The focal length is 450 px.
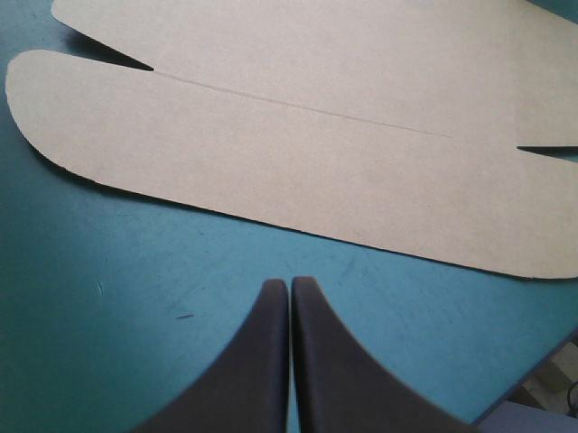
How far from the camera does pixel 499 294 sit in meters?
0.282

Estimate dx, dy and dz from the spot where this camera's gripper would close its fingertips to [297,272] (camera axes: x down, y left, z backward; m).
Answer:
(0.017, -0.006, -0.155)

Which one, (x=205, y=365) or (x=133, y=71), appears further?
(x=133, y=71)

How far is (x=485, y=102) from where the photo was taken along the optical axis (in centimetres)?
37.4

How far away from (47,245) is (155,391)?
0.109 meters

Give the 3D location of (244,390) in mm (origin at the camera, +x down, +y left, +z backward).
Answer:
(30, 6, -69)

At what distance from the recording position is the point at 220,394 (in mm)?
68

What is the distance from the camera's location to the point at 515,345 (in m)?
0.266

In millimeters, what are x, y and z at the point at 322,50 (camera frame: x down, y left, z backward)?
(-124, -32, -385)

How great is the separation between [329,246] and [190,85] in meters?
0.167

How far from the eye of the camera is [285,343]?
0.305 feet

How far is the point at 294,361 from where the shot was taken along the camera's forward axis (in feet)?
0.337

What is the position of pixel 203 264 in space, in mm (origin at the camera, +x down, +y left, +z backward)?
(43, 50, -271)

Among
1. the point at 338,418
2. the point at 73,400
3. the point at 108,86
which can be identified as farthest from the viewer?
the point at 108,86

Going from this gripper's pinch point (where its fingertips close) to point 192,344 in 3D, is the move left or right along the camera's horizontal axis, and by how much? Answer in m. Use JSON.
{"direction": "left", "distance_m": 0.052}

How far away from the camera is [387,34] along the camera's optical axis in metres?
0.407

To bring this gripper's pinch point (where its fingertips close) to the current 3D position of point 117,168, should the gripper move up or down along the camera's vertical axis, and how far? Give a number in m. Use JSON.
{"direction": "up", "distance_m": 0.049}

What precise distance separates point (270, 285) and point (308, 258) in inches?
6.76

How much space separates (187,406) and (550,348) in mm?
272

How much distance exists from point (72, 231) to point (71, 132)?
7.7 cm

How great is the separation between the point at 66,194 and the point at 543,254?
31.4cm

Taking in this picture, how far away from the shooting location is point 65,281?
10.13 inches

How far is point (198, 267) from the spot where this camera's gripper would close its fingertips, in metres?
0.160

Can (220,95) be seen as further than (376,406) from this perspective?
Yes

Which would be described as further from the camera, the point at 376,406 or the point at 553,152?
the point at 553,152

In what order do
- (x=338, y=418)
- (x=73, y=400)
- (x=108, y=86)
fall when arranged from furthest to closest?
(x=108, y=86) → (x=73, y=400) → (x=338, y=418)

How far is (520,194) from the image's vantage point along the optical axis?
0.325 meters
